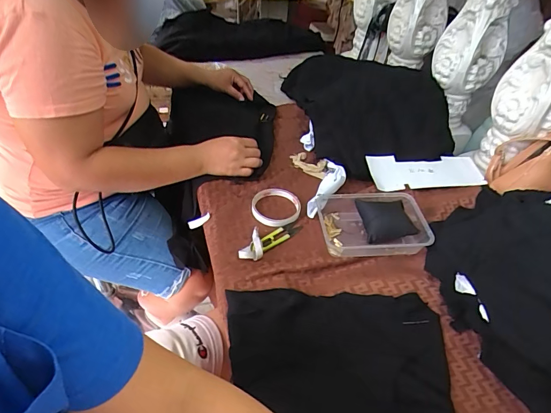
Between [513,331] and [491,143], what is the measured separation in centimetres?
46.4

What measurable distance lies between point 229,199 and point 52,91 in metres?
0.31

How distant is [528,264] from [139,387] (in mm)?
455

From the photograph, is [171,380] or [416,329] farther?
[416,329]

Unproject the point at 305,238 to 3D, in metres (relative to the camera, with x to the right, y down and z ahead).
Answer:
(0.050, 0.052, 0.604)

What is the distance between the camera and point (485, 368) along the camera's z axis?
482 millimetres

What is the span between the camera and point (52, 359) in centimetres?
22.3

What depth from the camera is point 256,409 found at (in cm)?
31.1

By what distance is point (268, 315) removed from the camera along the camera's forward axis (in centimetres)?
48.7

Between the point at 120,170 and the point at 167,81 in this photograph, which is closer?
the point at 120,170

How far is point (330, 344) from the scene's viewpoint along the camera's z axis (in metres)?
0.47

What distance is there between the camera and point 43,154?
1.845 ft

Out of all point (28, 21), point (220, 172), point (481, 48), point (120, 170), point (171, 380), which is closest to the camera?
point (171, 380)

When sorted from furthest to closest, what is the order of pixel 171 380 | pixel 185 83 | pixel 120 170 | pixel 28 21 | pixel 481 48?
pixel 185 83 > pixel 481 48 > pixel 120 170 > pixel 28 21 > pixel 171 380

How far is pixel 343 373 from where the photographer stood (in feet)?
1.47

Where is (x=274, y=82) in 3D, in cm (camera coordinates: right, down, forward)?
(-0.4, -35.2, 104.1)

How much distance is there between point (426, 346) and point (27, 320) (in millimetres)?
464

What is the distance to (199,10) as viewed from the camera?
52.68 inches

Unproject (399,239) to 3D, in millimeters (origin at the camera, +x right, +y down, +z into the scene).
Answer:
(202, 54, 595)

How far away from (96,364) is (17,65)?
454 millimetres

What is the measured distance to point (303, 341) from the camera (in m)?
0.47

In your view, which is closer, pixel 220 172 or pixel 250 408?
pixel 250 408

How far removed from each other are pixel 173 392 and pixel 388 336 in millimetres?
312
